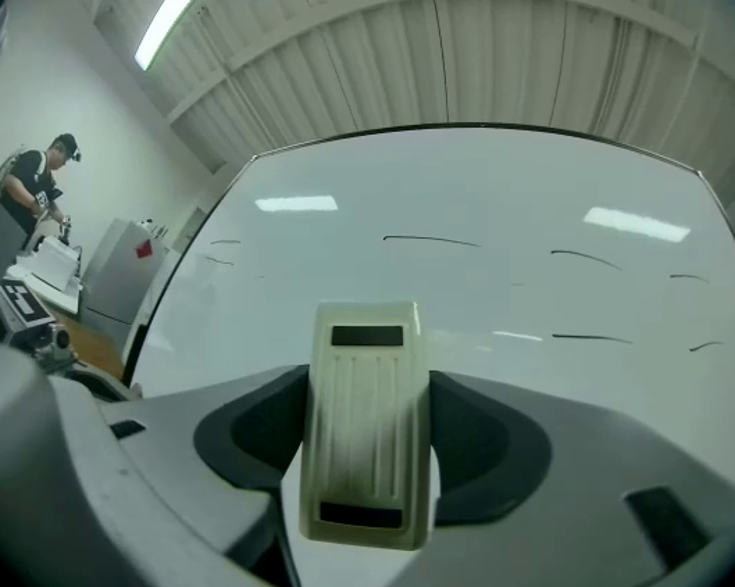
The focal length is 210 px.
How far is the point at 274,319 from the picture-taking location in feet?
0.839

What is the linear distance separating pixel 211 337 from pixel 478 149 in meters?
0.509

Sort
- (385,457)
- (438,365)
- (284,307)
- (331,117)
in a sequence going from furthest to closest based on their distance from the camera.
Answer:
(331,117) > (284,307) > (438,365) > (385,457)

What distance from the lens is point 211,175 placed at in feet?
7.102

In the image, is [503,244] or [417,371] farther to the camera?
[503,244]

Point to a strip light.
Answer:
(174, 9)

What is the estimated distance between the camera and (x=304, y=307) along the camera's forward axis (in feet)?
0.813

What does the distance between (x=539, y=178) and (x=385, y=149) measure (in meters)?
0.260

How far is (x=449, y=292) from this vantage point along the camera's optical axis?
0.199 m

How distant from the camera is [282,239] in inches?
12.28

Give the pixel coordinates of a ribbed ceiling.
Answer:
(488, 53)

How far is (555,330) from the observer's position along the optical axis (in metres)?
0.150

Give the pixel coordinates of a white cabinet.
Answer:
(118, 269)

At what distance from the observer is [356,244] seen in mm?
259

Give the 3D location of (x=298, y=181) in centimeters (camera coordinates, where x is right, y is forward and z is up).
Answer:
(-14.1, 37.3, 22.2)

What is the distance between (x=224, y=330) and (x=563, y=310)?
16.30 inches

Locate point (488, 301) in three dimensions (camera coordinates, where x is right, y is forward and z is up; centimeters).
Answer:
(11.4, 18.2, -1.0)

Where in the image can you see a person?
[34,185]

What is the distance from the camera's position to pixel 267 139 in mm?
1659

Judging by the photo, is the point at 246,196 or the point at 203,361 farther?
the point at 246,196

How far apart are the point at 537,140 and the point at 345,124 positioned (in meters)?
1.599
